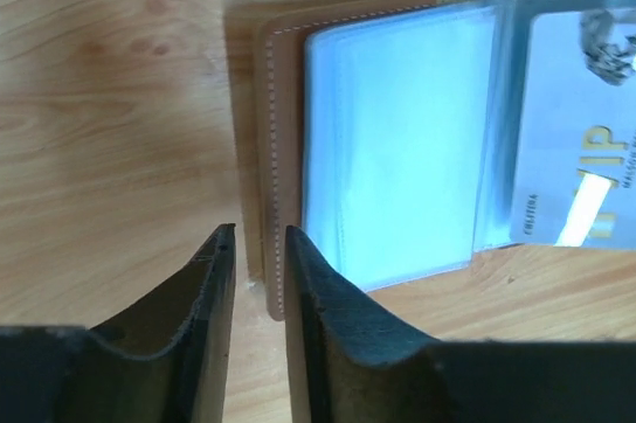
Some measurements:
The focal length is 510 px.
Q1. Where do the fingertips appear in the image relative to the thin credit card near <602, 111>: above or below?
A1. Below.

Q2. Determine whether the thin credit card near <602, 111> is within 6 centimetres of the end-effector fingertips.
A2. No.

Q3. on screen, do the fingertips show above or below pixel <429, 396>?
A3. Above.

